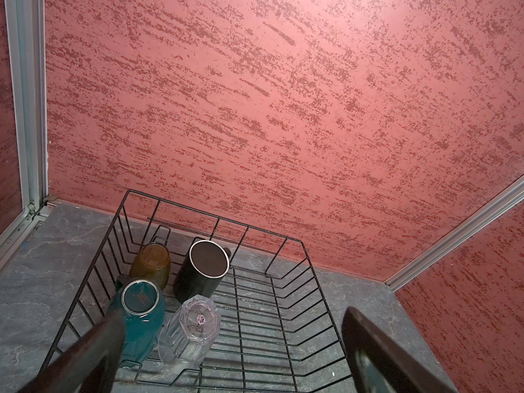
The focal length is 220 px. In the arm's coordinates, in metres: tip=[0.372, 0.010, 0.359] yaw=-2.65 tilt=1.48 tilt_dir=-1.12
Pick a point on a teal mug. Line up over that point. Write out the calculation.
Teal mug: pixel (140, 316)
Where the gripper would land: below the picture
Gap right in the picture ≈ -0.033 m
Gap up in the picture ≈ 0.100 m
Picture right, in the arm's axes = (cos(yaw), sin(yaw)) = (cos(-2.65), sin(-2.65)) = (-0.882, -0.472)
Picture up, in the arm's axes = (-sin(yaw), cos(yaw)) = (0.472, -0.882)
Move = gap right × picture right + gap up × picture up = -0.033 × (-0.882, -0.472) + 0.100 × (0.472, -0.882) = (0.076, -0.073) m
Target = tip + move = (0.372, 0.010) + (0.076, -0.073) = (0.448, -0.063) m
Length of the move = √(0.076² + (-0.073)²) = 0.105 m
Lined up to begin with (within 0.02 m)? 0.105 ≥ 0.02, so no
